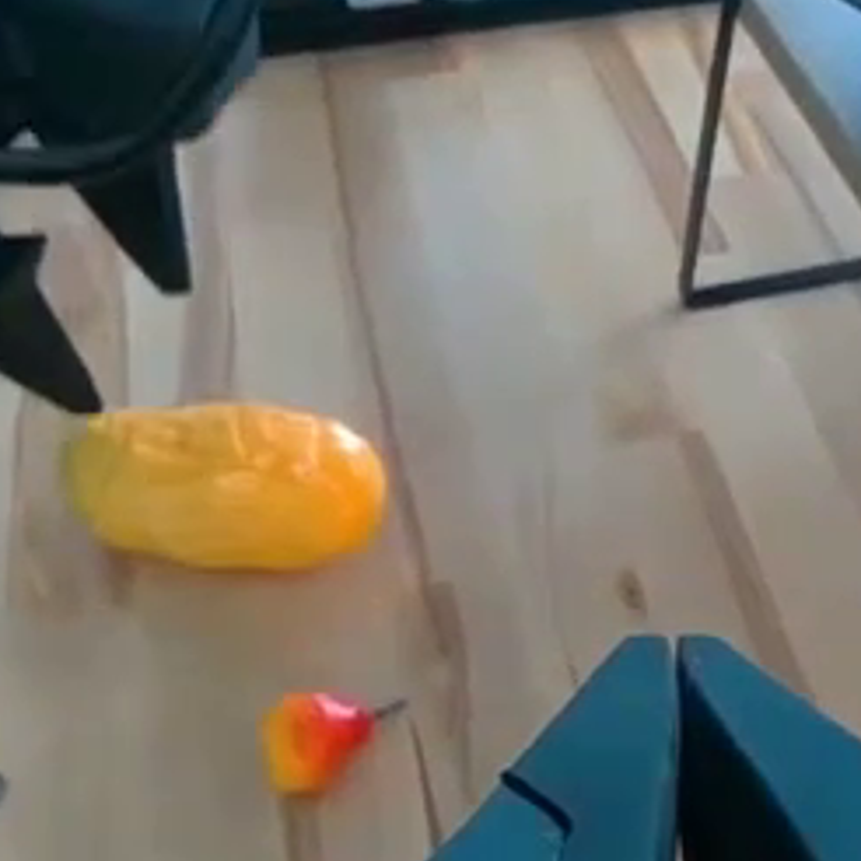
need width of the elongated orange-yellow fruit at <222, 481>
Measure in centimeters.
About 5.5 cm, judging by the image.
Length of the elongated orange-yellow fruit at <222, 481> (longest side) (centimeters)?
Probably 10.6 cm.
i need the depth for the elongated orange-yellow fruit at <222, 481>
Measure in centimeters.
The depth is 37.2 cm.
